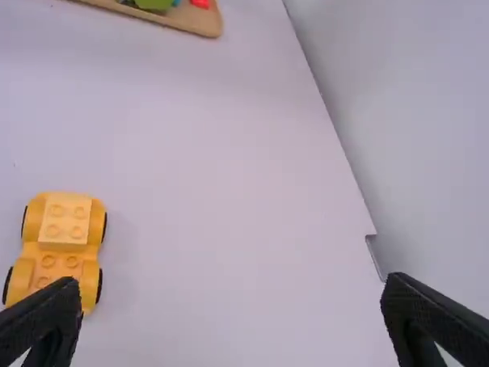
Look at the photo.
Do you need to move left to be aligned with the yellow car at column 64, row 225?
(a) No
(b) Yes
(b)
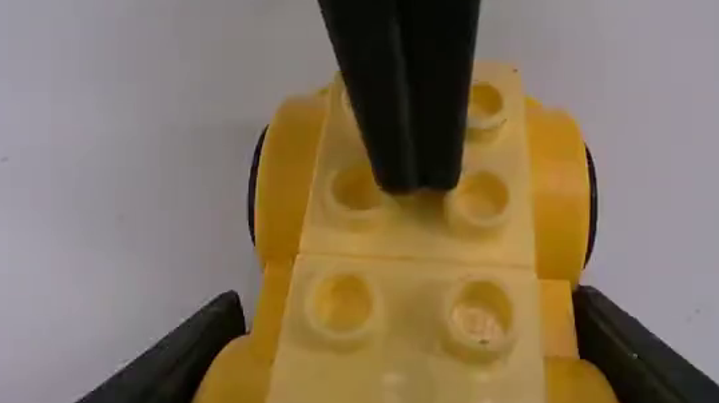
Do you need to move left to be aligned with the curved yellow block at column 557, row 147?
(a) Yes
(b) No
(b)
